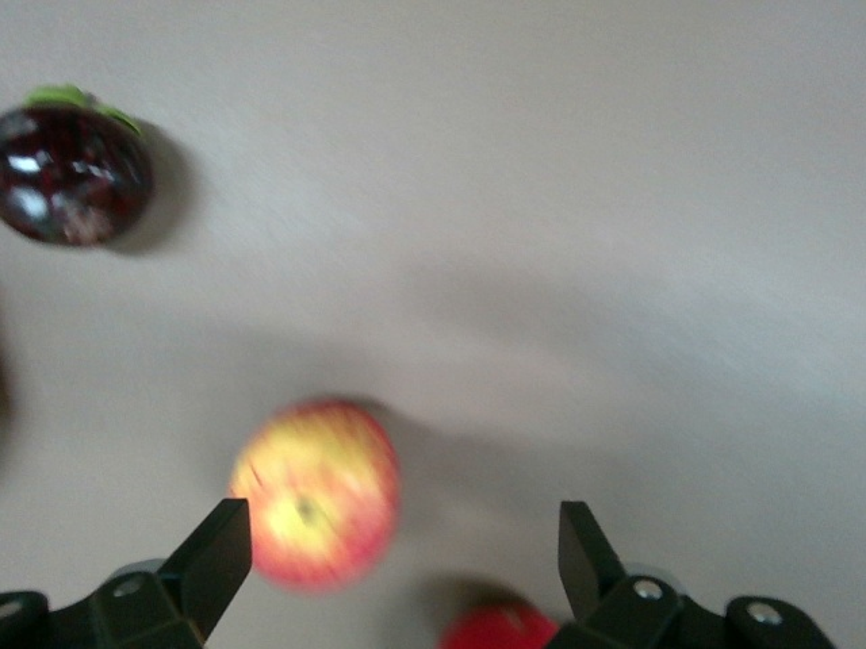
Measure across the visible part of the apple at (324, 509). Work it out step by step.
True size ≈ 7.5 cm
Endpoints: (291, 409), (349, 582)
Size in the image = sqrt((349 - 291)^2 + (582 - 409)^2) = 182 px
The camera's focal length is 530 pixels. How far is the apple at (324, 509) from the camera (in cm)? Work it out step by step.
Depth = focal length * true size / size in the image = 530 * 7.5 / 182 = 21.8 cm
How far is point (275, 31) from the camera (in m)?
0.238
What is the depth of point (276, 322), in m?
0.258
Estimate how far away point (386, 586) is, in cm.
27.9
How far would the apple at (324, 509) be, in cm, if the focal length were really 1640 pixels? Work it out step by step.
Depth = focal length * true size / size in the image = 1640 * 7.5 / 182 = 67.6 cm
